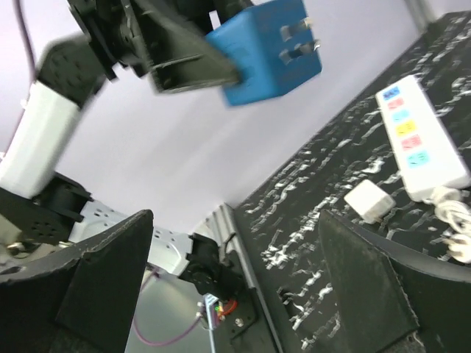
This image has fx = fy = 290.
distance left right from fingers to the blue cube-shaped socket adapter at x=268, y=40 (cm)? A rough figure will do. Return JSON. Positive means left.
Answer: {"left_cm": -2}
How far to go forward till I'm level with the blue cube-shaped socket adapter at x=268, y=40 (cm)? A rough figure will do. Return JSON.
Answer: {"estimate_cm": 11}
